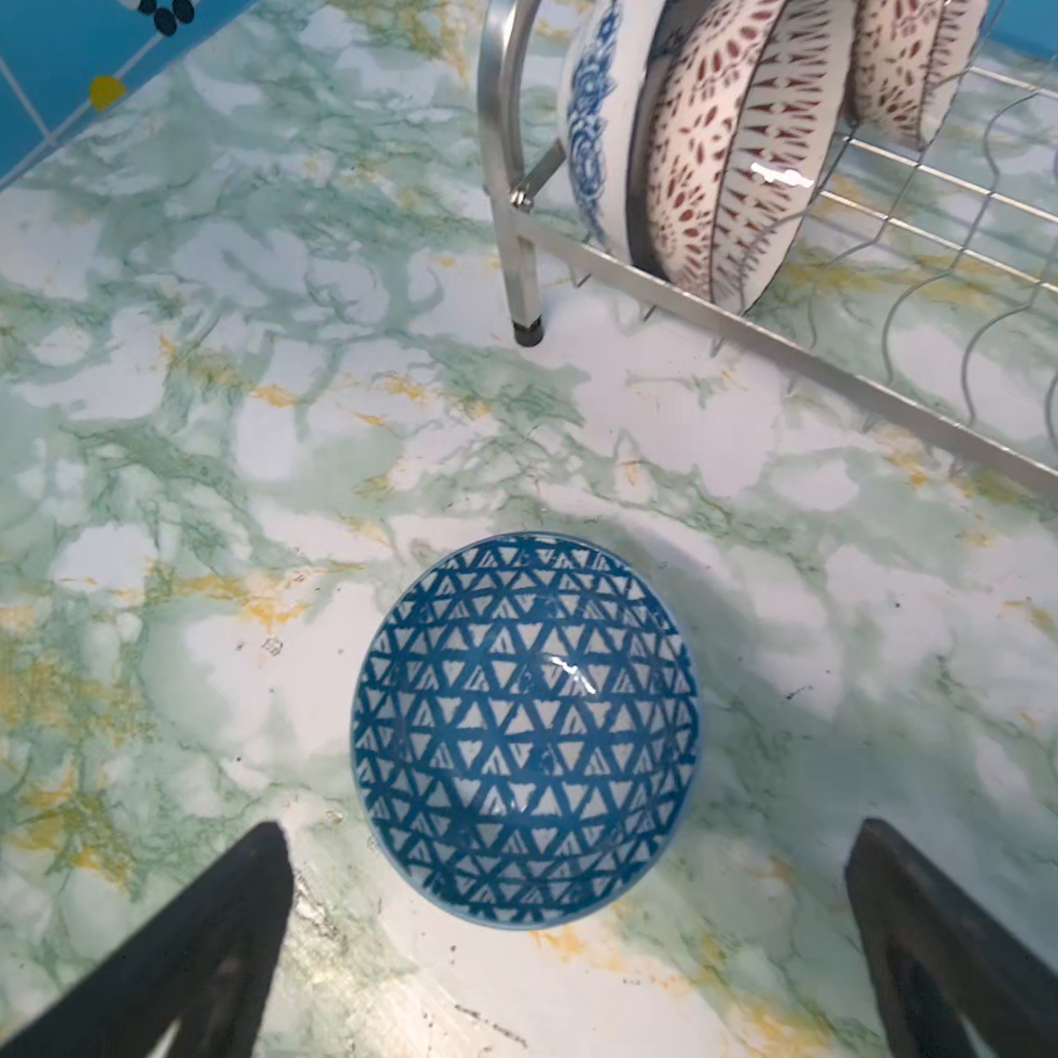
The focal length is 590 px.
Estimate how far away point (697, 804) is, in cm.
23.5
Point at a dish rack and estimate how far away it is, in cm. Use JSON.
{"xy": [1048, 274], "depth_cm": 32.9}
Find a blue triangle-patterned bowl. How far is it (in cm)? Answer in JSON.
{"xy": [527, 724], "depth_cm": 23.4}
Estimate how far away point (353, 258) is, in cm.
34.8
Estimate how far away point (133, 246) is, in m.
0.357
